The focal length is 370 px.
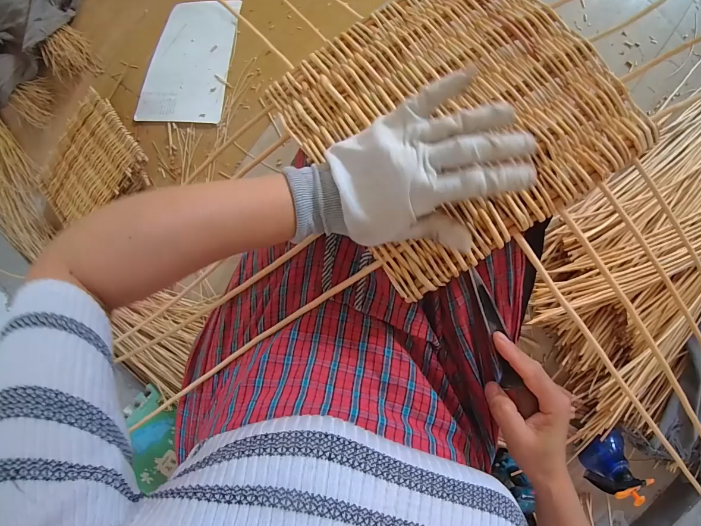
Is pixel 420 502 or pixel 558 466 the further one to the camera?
pixel 558 466

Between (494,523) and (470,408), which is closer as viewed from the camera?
(494,523)

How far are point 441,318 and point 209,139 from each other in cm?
69.3

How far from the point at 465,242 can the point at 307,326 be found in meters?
0.17

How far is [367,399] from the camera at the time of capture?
1.044 feet

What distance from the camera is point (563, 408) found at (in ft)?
0.89

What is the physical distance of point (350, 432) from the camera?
22.4 cm

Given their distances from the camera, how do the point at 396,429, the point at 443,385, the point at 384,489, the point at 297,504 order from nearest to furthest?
1. the point at 297,504
2. the point at 384,489
3. the point at 396,429
4. the point at 443,385

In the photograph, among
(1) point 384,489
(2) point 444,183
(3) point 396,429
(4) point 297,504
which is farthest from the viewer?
(3) point 396,429

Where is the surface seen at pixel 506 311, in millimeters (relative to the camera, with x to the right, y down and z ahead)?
(150, 45, 329)

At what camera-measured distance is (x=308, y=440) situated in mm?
204

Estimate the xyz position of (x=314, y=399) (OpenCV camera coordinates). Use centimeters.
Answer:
(-3.4, 11.9, 30.7)

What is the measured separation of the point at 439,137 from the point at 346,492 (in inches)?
9.73

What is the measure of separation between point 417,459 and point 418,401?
9.9 cm

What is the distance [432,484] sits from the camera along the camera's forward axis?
20.6 centimetres

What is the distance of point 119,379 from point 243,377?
0.70 meters

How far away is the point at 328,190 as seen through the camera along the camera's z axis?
0.29 meters

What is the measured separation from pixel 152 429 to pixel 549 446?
81.2 centimetres

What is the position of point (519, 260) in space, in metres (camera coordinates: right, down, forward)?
(0.154, -0.004, 0.312)

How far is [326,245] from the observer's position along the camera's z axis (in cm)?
35.7

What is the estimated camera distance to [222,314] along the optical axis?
1.298 feet

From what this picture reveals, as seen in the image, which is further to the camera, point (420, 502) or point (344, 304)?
point (344, 304)

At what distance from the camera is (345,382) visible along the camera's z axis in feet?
1.08
